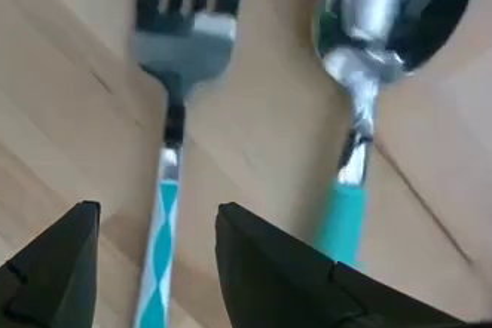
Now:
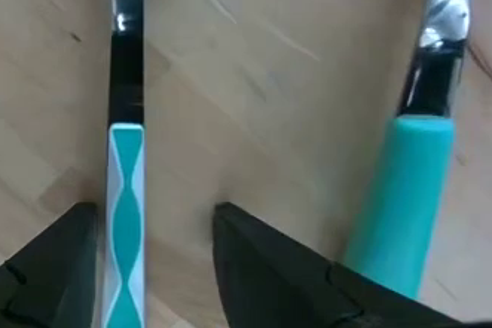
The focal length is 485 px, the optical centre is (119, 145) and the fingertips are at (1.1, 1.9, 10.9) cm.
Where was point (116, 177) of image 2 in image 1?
[159, 213]
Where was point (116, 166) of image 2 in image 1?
[161, 208]
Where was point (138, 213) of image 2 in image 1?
[170, 237]
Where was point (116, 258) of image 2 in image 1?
[153, 269]
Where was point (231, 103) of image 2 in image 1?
[234, 172]
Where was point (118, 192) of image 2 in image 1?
[159, 224]
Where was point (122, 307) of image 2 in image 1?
[154, 304]
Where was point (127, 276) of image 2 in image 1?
[159, 282]
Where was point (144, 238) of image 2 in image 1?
[173, 256]
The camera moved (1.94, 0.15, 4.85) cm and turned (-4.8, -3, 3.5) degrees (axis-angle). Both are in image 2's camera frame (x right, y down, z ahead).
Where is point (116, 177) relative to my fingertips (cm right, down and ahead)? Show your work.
In image 1: (159, 213)
Lens distortion: small
With the camera's turn undone = (159, 213) rotated by (4.8, 3, -3.5) degrees = (187, 169)
Parallax in x = 187 - 116 = 71 px
Pixels from centre = 187 - 119 = 68 px
Depth = (focal length * move right - pixels from centre * move ahead) / parallax = (485 * 1.94 - 68 * 4.85) / 71 = (940.9 - 329.8) / 71 = 611.1 / 71 = 8.6 cm
Right of the camera = (x - centre x) * depth / focal length = (116 - 119) * 8.6 / 485 = -0.1 cm
Down from the camera = (y - centre y) * depth / focal length = (177 - 145) * 8.6 / 485 = 0.6 cm
From the fingertips = (right, down, depth) - fingertips = (-0.1, 0.6, 8.6) - (1.1, 1.9, 10.9) = (-1.2, -1.3, -2.3) cm
If I closed now, would that point be between the fingertips? no
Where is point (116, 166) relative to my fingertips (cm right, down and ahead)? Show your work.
In image 1: (161, 208)
Lens distortion: small
With the camera's turn undone = (161, 208) rotated by (4.8, 3, -3.5) degrees = (189, 164)
Parallax in x = 189 - 116 = 73 px
Pixels from centre = 189 - 119 = 70 px
Depth = (focal length * move right - pixels from centre * move ahead) / parallax = (485 * 1.94 - 70 * 4.85) / 73 = (940.9 - 339.5) / 73 = 601.4 / 73 = 8.2 cm
Right of the camera = (x - centre x) * depth / focal length = (116 - 119) * 8.2 / 485 = -0.1 cm
Down from the camera = (y - centre y) * depth / focal length = (166 - 145) * 8.2 / 485 = 0.4 cm
From the fingertips = (right, down, depth) - fingertips = (-0.1, 0.4, 8.2) - (1.1, 1.9, 10.9) = (-1.2, -1.5, -2.7) cm
If I closed now, would that point be between the fingertips? no
